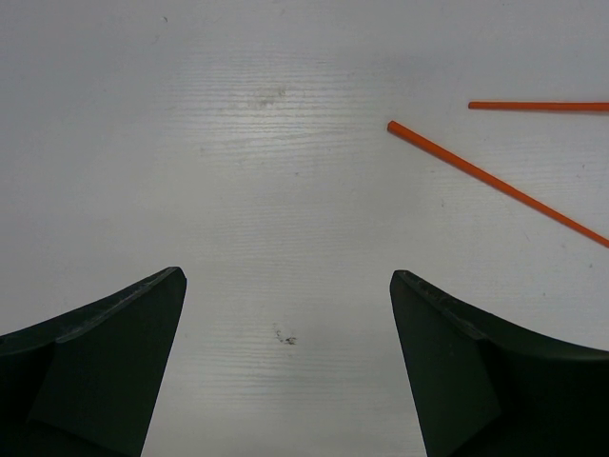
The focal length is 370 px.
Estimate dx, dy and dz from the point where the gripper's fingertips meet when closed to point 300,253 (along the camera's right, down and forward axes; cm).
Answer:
(0.5, -0.2, 13.7)

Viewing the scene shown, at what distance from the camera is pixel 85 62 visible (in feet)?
0.953

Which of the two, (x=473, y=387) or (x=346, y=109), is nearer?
(x=473, y=387)

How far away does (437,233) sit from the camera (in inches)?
10.96

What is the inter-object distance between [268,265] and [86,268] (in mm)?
149

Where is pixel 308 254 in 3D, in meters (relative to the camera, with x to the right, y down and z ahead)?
(0.006, 0.015, 0.286)

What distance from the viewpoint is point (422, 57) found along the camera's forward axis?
0.273m

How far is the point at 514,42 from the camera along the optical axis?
0.879ft

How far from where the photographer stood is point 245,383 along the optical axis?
0.294m

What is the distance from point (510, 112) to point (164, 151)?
263 mm

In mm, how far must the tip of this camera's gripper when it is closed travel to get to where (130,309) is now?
62

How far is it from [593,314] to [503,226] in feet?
0.307

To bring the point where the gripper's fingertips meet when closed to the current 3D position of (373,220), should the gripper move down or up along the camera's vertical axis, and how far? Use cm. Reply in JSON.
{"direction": "up", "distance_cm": 2.8}

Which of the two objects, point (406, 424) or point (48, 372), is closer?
point (48, 372)

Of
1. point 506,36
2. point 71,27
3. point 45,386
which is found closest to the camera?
point 45,386

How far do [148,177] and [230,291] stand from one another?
11.0 centimetres

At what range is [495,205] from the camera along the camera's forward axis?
274 mm

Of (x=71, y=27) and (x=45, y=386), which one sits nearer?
(x=45, y=386)

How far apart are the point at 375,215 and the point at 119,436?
221mm

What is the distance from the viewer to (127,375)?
102 millimetres

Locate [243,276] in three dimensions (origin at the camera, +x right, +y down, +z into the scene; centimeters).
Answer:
(-4.4, 3.3, 29.0)

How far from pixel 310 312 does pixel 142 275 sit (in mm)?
137

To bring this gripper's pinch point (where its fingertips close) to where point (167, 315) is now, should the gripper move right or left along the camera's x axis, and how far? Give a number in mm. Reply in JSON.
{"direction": "left", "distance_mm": 42}

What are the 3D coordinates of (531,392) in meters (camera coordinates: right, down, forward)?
(0.038, 0.026, 0.060)

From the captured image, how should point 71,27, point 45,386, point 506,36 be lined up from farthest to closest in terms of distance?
point 71,27, point 506,36, point 45,386

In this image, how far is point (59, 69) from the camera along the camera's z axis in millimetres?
292

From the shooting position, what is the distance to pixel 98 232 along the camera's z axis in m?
0.296
